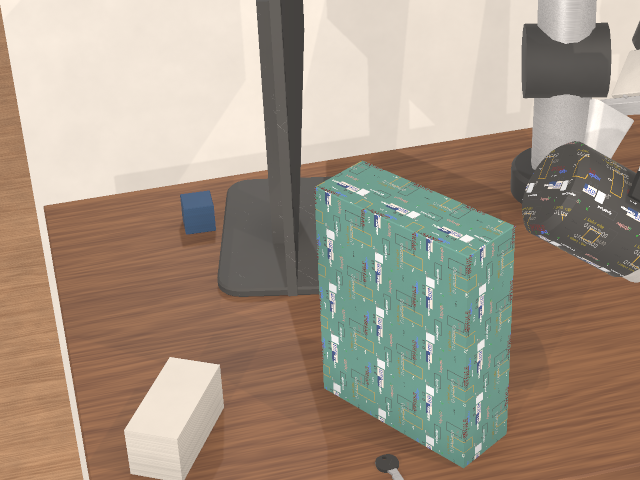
Q: Tell me the distance from the viewpoint to the surface at (x=369, y=115). A rough figure will do.
A: roughly 187 cm
Q: Given 50 cm, is the block seen at (x=174, y=419) nearer the camera than that?
A: no
Q: Which is nearer to us in this shot, the monitor seen at (x=249, y=199) or the box seen at (x=415, y=309)?
A: the box
Q: Please give distance of the surface at (x=457, y=440) from the box seen at (x=415, y=309). A rough figure will do.
A: roughly 12 cm
Q: Find which of the surface at (x=194, y=446) and the surface at (x=28, y=97) lies farther from the camera.
A: the surface at (x=28, y=97)
Q: Estimate the distance between the camera and the surface at (x=245, y=388). A rough figure will do.
A: roughly 127 cm
Q: For this image, determine the depth of the key seen at (x=388, y=465). A rough figure will do.
A: roughly 117 cm
